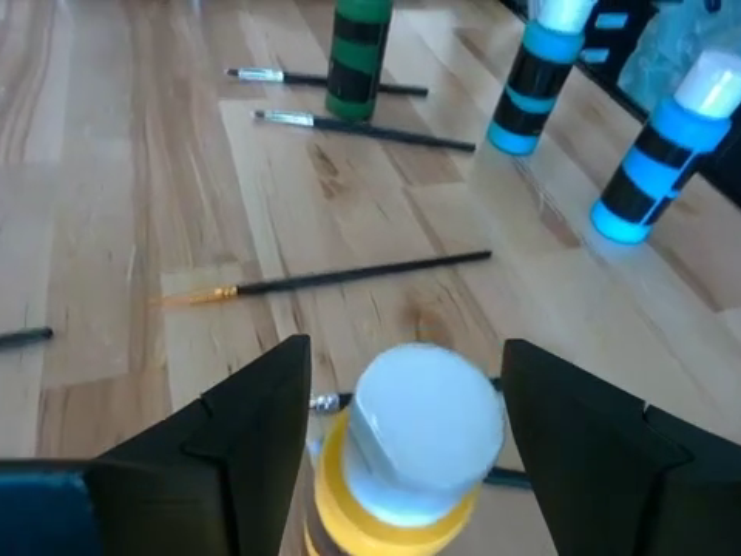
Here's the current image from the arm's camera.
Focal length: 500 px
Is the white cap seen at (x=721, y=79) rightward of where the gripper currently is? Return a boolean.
true

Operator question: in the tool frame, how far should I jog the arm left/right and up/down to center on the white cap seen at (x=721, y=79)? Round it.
It's 15 cm right and 6 cm up.

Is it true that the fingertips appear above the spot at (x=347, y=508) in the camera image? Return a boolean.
True.

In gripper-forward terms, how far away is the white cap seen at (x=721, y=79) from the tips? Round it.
The white cap seen at (x=721, y=79): 14 cm.

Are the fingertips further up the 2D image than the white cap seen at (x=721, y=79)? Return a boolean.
False.

